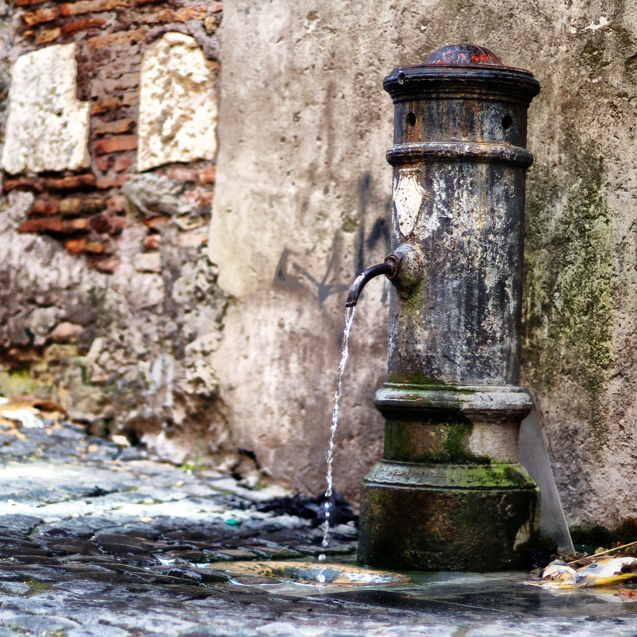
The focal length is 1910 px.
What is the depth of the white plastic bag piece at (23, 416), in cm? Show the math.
Endpoints: (2, 416), (41, 419)
Physical size ≈ 19.4 cm
Size in pixels = √((41 − 2)² + (419 − 416)²) = 39 px
Distance = focal length × physical size / size in pixels = 1910 × 19.4 / 39 = 950.1 cm
